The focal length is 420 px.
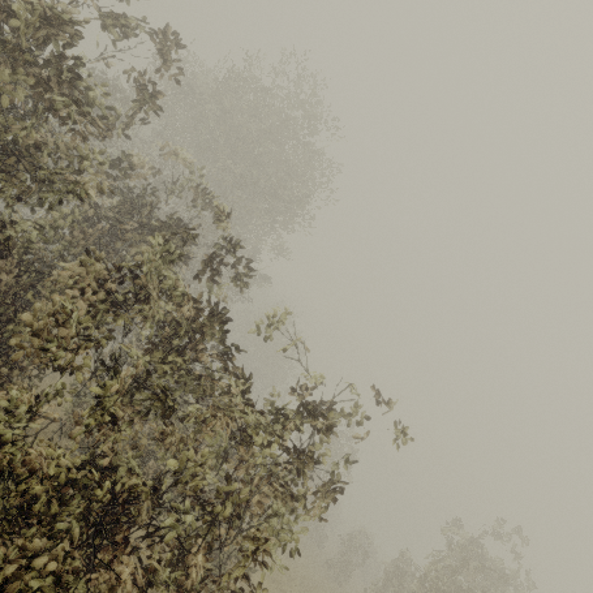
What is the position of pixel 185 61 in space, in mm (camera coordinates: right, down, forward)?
(-5631, -12044, 20736)

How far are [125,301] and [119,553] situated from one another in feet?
9.54

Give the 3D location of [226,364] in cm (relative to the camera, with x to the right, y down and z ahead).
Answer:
(-99, 94, 614)

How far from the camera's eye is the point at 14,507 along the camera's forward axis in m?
5.07

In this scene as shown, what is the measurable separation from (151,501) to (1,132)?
16.9 ft

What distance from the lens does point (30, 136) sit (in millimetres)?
5733

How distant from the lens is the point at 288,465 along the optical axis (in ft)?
19.5

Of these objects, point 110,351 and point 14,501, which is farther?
point 110,351

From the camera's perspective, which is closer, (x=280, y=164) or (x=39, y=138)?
(x=39, y=138)

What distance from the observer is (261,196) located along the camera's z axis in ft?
63.6

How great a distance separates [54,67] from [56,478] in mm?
4974

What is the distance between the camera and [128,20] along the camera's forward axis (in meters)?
5.96

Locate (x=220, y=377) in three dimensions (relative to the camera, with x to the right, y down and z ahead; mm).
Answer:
(-1121, 1184, 6489)

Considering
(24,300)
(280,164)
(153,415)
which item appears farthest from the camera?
(280,164)

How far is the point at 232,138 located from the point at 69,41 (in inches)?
615

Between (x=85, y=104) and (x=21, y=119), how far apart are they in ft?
3.61

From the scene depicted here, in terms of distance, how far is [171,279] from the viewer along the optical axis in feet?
17.1

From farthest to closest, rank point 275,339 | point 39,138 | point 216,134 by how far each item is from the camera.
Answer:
point 275,339 > point 216,134 > point 39,138

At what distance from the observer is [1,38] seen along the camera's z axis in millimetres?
5373

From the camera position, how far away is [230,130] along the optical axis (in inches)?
720

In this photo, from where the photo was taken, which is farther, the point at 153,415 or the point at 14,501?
the point at 153,415

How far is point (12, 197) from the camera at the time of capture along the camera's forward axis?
19.8ft

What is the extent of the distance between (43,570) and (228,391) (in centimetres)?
284
